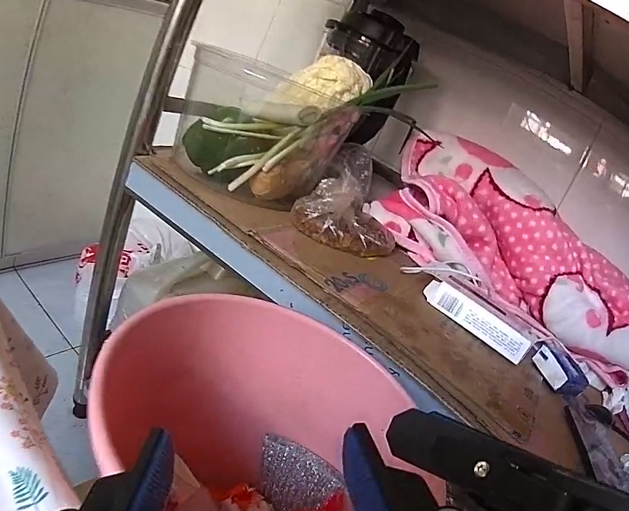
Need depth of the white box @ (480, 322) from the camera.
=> 44.5 cm
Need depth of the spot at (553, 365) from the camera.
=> 44.1 cm
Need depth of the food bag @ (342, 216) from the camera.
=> 50.1 cm
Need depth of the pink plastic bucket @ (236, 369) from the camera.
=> 34.1 cm
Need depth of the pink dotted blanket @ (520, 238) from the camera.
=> 56.8 cm
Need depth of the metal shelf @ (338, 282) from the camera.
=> 42.0 cm
